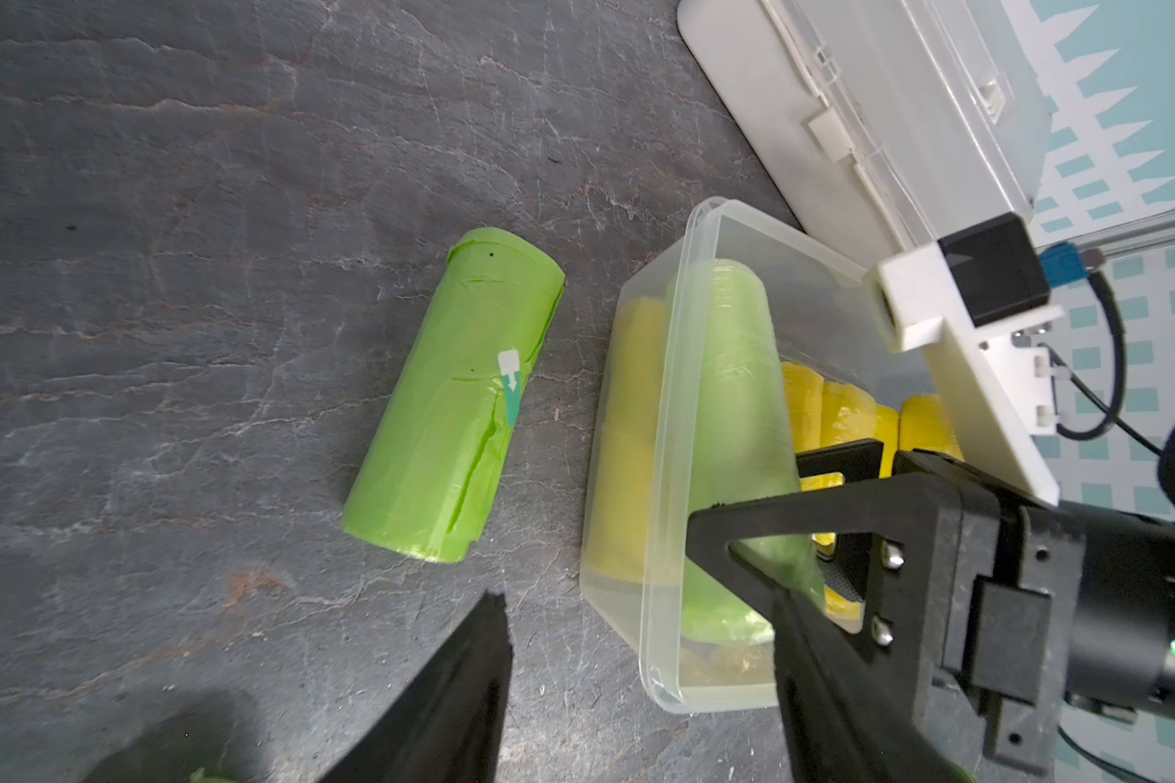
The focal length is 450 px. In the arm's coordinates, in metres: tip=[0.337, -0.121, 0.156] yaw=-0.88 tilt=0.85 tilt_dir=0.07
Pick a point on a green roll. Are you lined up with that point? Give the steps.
Green roll: pixel (420, 500)
Where the gripper would land if lowered vertically: (467, 533)
Offset right in the picture ≈ -0.028 m
Offset up in the picture ≈ 0.018 m
Picture right, in the arm's axes = (cos(yaw), sin(yaw)) = (cos(-0.88), sin(-0.88)) = (0.637, -0.771)
Picture up, in the arm's axes = (-sin(yaw), cos(yaw)) = (0.771, 0.637)
Move = offset right × picture right + offset up × picture up = -0.028 × (0.637, -0.771) + 0.018 × (0.771, 0.637) = (-0.004, 0.033) m
Target = tip + move = (0.337, -0.121) + (-0.004, 0.033) = (0.333, -0.088) m
Distance to move = √((-0.004)² + 0.033²) = 0.033 m
Lined up (within 0.02 m)? 0.033 ≥ 0.02, so no
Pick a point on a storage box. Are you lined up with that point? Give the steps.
Storage box: pixel (874, 79)
Where the gripper would land if lowered vertically: (467, 533)
Offset right in the picture ≈ 0.198 m
Offset up in the picture ≈ 0.243 m
Picture right, in the arm's axes = (cos(yaw), sin(yaw)) = (cos(-0.88), sin(-0.88)) = (0.637, -0.771)
Picture up, in the arm's axes = (-sin(yaw), cos(yaw)) = (0.771, 0.637)
Move = offset right × picture right + offset up × picture up = 0.198 × (0.637, -0.771) + 0.243 × (0.771, 0.637) = (0.313, 0.002) m
Target = tip + move = (0.337, -0.121) + (0.313, 0.002) = (0.650, -0.119) m
Distance to move = √(0.313² + 0.002²) = 0.313 m
Lined up (within 0.02 m)? 0.313 ≥ 0.02, so no
